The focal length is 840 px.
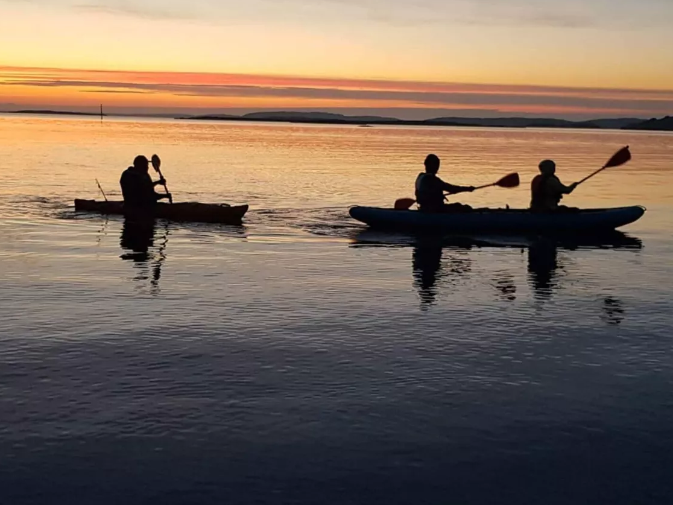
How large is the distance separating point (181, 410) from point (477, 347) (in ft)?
13.0

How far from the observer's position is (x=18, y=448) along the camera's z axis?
675 cm

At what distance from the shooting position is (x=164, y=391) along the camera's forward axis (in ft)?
26.8

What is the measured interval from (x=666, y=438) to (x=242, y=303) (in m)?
6.64

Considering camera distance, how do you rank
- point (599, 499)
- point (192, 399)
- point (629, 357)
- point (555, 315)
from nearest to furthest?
1. point (599, 499)
2. point (192, 399)
3. point (629, 357)
4. point (555, 315)

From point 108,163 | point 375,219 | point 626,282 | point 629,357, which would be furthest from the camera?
point 108,163

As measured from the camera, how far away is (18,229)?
796 inches

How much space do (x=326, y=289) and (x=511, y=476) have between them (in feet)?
24.2

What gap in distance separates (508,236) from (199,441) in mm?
14707

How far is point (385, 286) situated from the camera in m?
14.0

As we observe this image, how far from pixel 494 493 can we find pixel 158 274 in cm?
963

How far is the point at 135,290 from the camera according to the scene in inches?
517

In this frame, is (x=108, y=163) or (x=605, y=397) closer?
(x=605, y=397)

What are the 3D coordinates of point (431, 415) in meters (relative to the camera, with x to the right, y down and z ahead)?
(0.87, 1.48, 7.69)

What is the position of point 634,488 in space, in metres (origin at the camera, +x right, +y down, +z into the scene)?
(2.23, 1.77, 6.31)

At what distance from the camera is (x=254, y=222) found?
74.6ft

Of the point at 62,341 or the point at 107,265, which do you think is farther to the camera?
the point at 107,265

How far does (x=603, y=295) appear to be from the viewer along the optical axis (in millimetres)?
13505

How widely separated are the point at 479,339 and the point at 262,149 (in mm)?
65319

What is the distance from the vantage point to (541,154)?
75.8m

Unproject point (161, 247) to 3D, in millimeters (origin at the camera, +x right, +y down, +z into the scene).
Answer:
(-3736, -106, 18125)

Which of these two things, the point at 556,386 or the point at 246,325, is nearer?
the point at 556,386

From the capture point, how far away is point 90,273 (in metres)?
14.6
